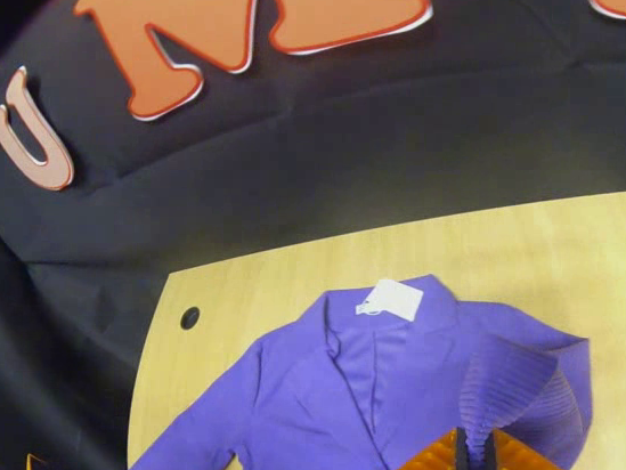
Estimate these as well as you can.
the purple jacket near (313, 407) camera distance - 45 centimeters
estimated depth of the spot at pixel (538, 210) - 53 centimeters
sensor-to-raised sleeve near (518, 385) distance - 12 centimeters
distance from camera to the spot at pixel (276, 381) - 51 centimeters
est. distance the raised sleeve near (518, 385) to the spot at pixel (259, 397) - 46 centimeters
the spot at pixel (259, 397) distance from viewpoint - 50 centimeters
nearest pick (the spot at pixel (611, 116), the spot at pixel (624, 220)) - the spot at pixel (611, 116)
